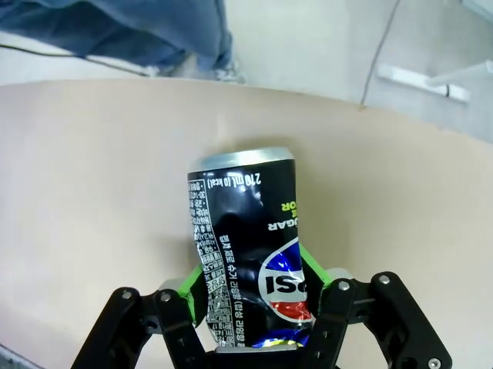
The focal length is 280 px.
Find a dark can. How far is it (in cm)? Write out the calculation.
Position in the image: (242, 192)
Endpoints: (199, 255), (298, 244)
Span in the image = √((298 - 199)² + (255 - 244)²) = 100 px
True span ≈ 4.1 cm
Depth = focal length · true span / span in the image = 280 · 4.1 / 100 = 11.5 cm
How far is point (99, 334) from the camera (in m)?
0.080
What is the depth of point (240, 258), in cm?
11.3
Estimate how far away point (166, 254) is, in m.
0.167
